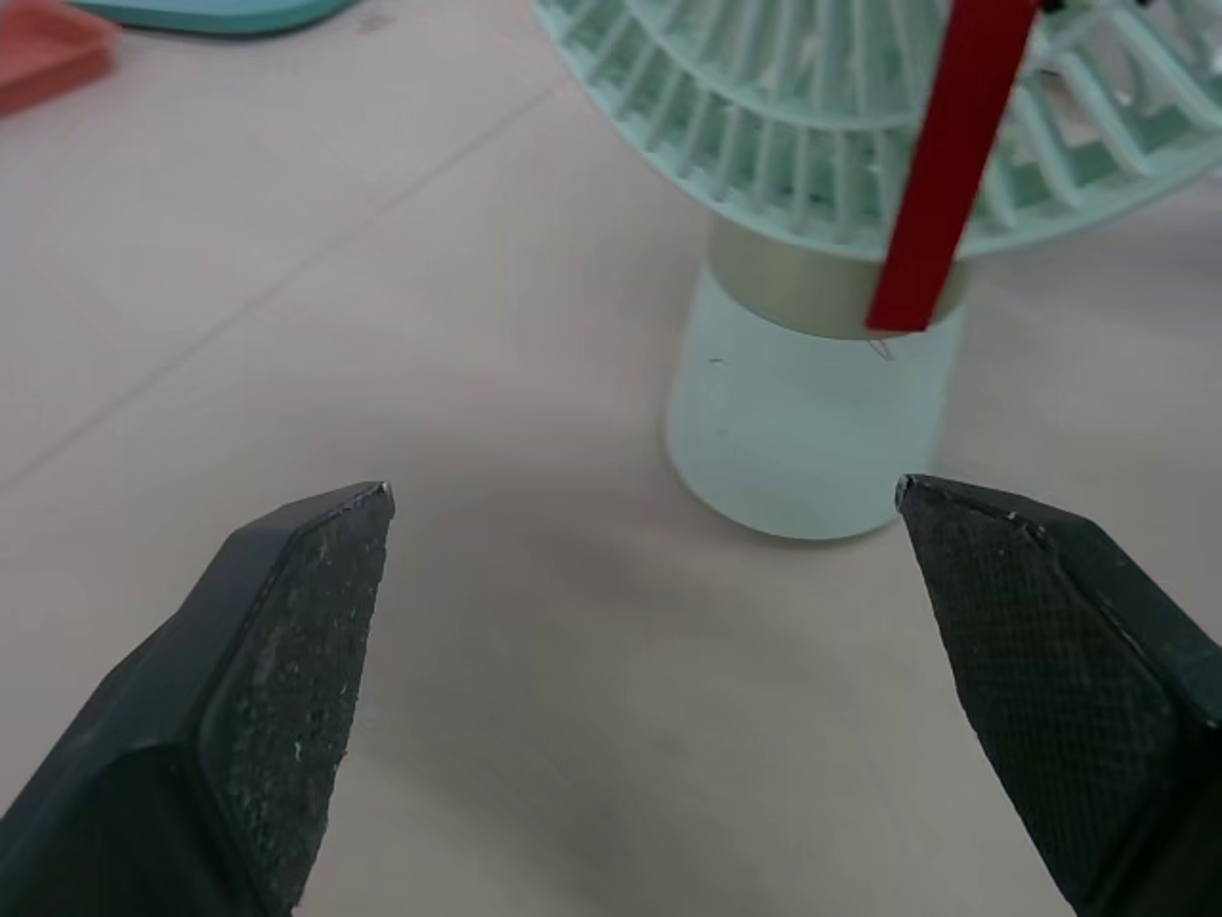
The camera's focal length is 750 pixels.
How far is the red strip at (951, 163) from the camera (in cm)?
11.3
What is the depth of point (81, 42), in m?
0.431
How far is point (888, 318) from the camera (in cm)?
13.3
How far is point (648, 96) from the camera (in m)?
0.139
